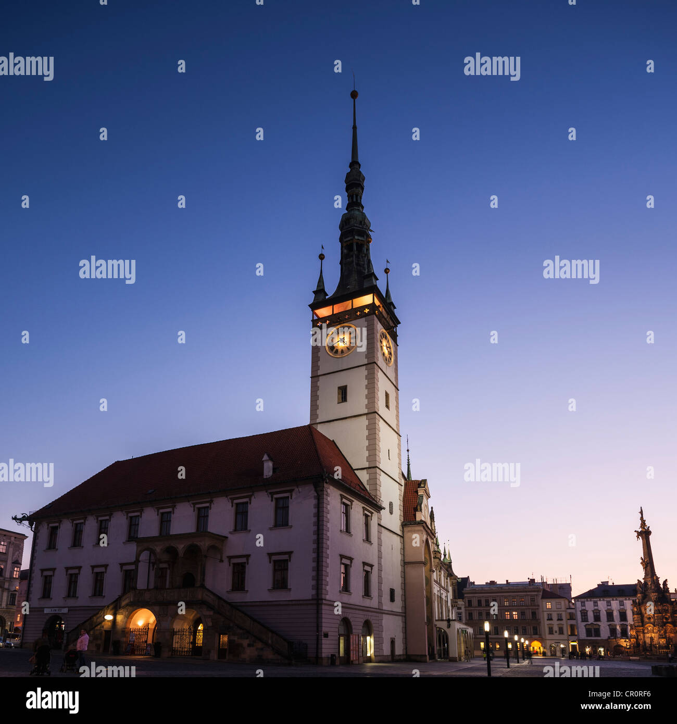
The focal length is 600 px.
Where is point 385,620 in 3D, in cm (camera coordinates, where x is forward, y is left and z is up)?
(3919, -306, -1677)

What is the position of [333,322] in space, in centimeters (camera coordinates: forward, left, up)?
(4766, 39, 314)

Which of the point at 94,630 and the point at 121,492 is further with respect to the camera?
the point at 121,492

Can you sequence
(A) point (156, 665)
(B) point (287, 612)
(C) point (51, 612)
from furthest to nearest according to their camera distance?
(C) point (51, 612) → (B) point (287, 612) → (A) point (156, 665)

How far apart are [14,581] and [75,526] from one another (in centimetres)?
3974

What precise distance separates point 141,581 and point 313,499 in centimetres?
1280

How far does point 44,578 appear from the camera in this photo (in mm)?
42594

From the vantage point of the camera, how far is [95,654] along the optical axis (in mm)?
33219

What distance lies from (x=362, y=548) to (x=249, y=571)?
24.2 ft

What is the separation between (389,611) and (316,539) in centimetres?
1098

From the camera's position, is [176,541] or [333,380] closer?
[176,541]

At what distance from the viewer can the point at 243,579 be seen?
1357 inches

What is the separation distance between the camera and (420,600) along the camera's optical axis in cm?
4281

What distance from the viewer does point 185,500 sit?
38094 mm

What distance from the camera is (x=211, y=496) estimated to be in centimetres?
3703

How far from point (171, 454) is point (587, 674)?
30.5 m

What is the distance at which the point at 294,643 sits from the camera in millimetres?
31391

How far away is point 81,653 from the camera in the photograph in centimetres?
2103

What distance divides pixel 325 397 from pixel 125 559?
17560 mm

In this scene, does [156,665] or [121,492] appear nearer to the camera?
[156,665]

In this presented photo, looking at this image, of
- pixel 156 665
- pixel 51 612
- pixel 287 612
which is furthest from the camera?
pixel 51 612

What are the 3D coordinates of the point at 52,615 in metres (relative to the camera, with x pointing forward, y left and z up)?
(41.16, 19.49, -17.25)

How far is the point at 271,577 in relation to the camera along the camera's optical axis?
33.5 meters
